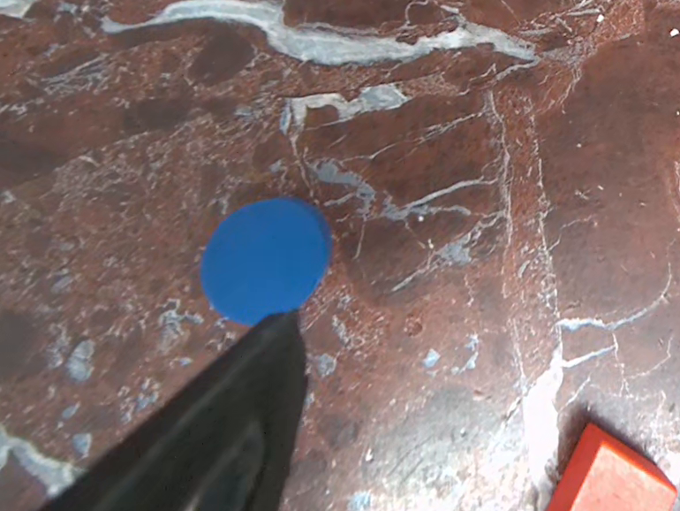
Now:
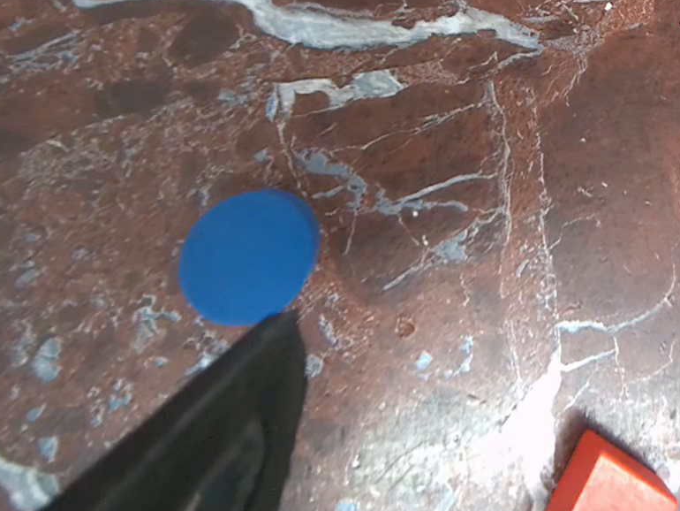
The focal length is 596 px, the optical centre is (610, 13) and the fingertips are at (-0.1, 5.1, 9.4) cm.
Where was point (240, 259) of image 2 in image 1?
[257, 264]
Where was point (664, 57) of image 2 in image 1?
[655, 65]
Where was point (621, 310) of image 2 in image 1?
[619, 308]
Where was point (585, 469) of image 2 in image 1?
[588, 460]
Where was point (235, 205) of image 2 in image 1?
[252, 213]
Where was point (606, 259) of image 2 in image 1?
[603, 259]
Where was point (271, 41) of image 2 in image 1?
[284, 60]
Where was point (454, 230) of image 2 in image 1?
[458, 233]
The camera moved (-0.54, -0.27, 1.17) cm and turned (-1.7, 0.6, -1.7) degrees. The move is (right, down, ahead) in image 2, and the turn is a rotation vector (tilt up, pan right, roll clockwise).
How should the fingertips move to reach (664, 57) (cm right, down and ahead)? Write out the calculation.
Match in image 1: (655, 65)
Lens distortion: small
With the camera's turn undone = (655, 65) rotated by (1.7, -0.6, 1.7) degrees = (647, 48)
Shift in x = 647 - 664 = -17 px
Pixels from centre = 647 - 610 = 37 px
Depth = (focal length * move right - pixels from centre * move ahead) / shift = (596 * (-0.54) - 37 * 1.17) / (-17) = (-321.84 - 43.29) / (-17) = -365.13 / (-17) = 21.5 cm
Right of the camera = (x - centre x) * depth / focal length = (664 - 610) * 21.5 / 596 = 1.9 cm
Down from the camera = (y - centre y) * depth / focal length = (57 - 13) * 21.5 / 596 = 1.6 cm
From the fingertips = (right, down, depth) - fingertips = (1.9, 1.6, 21.5) - (-0.1, 5.1, 9.4) = (2.0, -3.5, 12.1) cm
Between the fingers? no
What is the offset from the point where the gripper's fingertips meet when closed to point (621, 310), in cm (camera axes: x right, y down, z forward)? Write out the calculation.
Match in image 1: (619, 308)
Lens distortion: small
With the camera's turn undone = (619, 308) rotated by (1.7, -0.6, 1.7) degrees = (604, 286)
Shift in y = 286 - 310 = -24 px
Pixels from centre = 286 - 13 = 273 px
Depth = (focal length * move down - pixels from centre * move ahead) / shift = (596 * (-0.27) - 273 * 1.17) / (-24) = (-160.92 - 319.41) / (-24) = -480.33 / (-24) = 20.0 cm
Right of the camera ≈ 0.4 cm
Down from the camera ≈ 9.3 cm
From the fingertips = (right, down, depth) - fingertips = (0.4, 9.3, 20.0) - (-0.1, 5.1, 9.4) = (0.5, 4.2, 10.6) cm
Between the fingers? no
